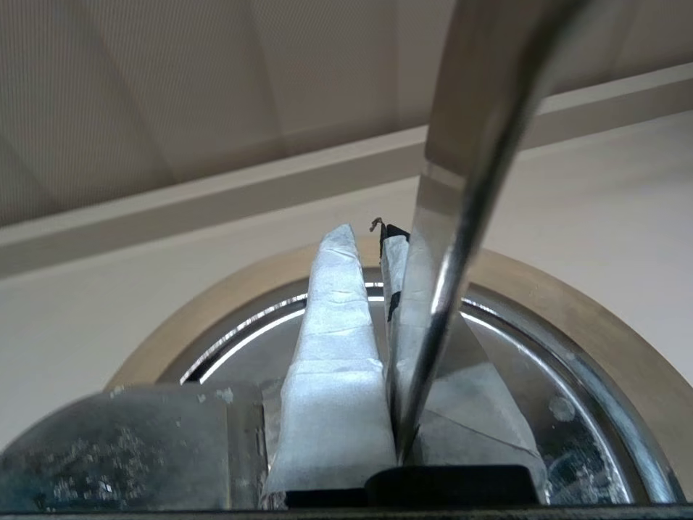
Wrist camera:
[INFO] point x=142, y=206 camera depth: 0.275 m.
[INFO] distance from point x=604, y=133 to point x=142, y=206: 0.299 m.
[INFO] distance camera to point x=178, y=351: 0.238 m.
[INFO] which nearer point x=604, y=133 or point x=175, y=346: Point x=175, y=346.
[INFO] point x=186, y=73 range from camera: 0.247 m.
